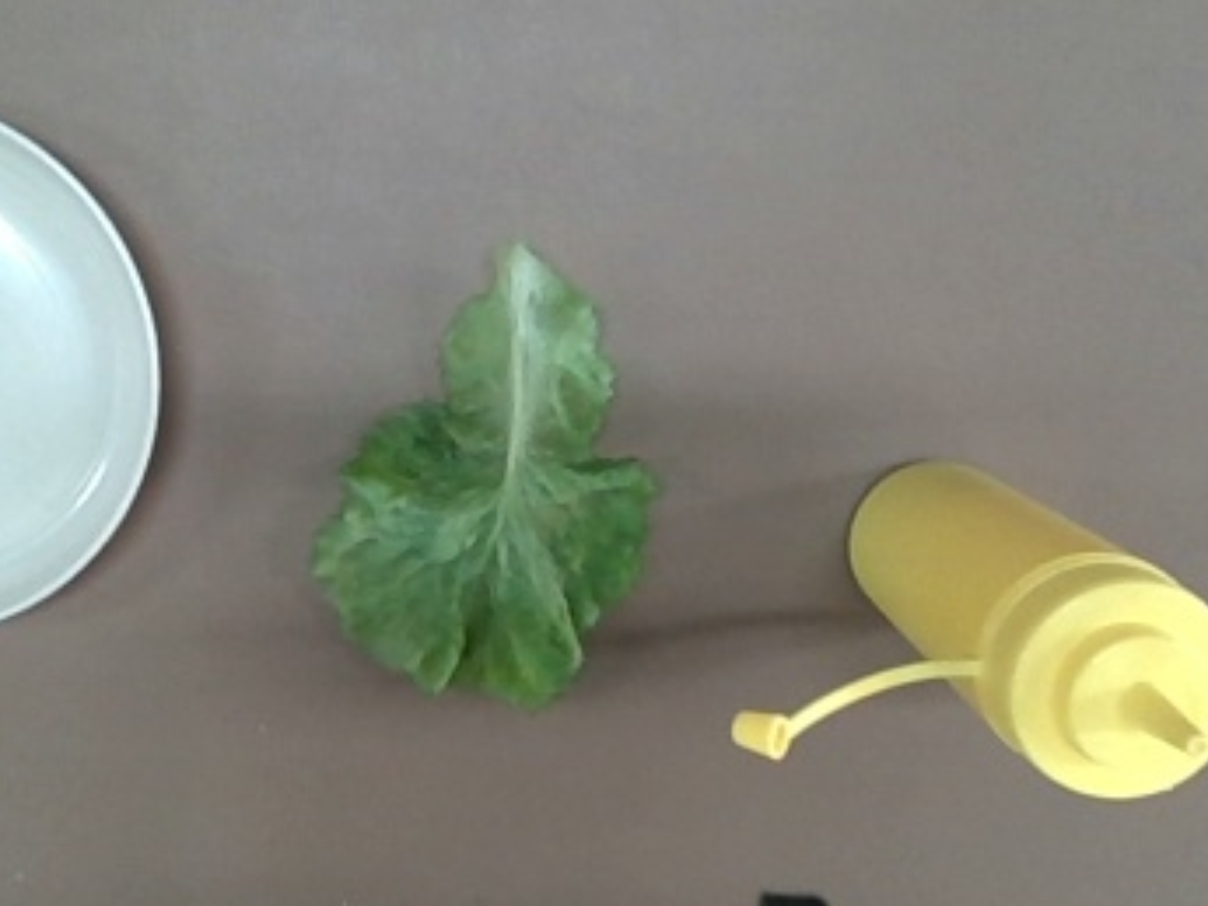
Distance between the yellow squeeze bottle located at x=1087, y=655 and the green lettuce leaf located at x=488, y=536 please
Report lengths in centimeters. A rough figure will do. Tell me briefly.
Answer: roughly 22 cm
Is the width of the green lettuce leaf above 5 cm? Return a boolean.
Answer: True
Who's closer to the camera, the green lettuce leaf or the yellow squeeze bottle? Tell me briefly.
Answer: The yellow squeeze bottle.
